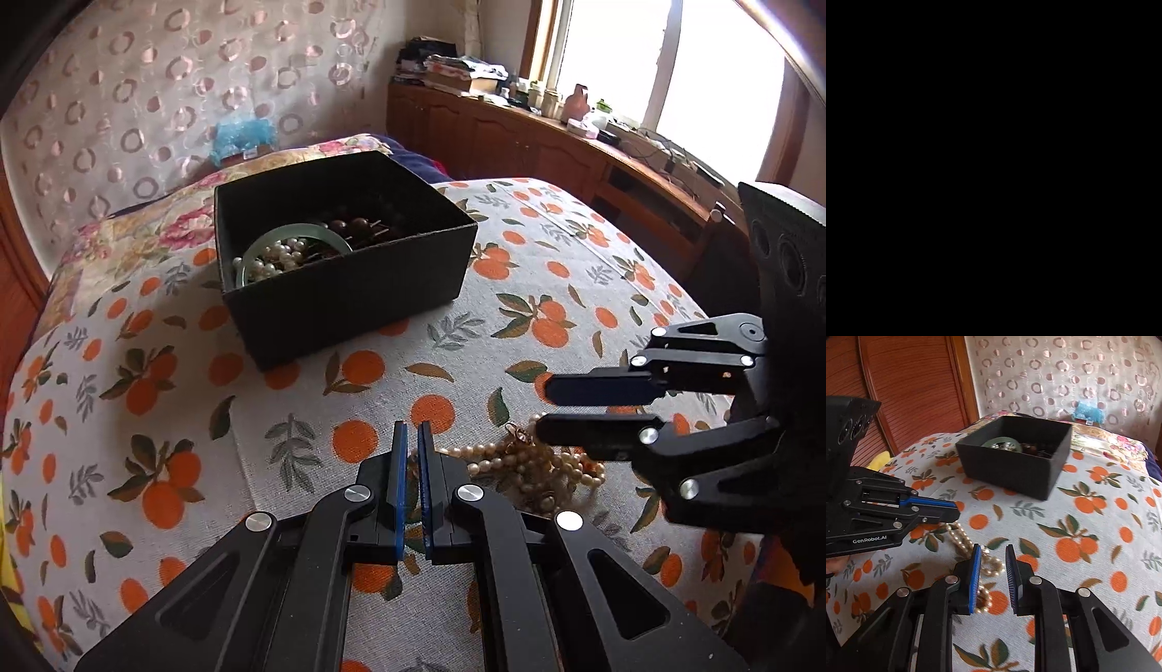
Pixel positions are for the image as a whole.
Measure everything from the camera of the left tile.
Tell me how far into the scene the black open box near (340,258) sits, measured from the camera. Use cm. About 12.5 centimeters.
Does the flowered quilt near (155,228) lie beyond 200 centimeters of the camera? No.
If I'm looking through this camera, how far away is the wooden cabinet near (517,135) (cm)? About 112.4 centimeters.
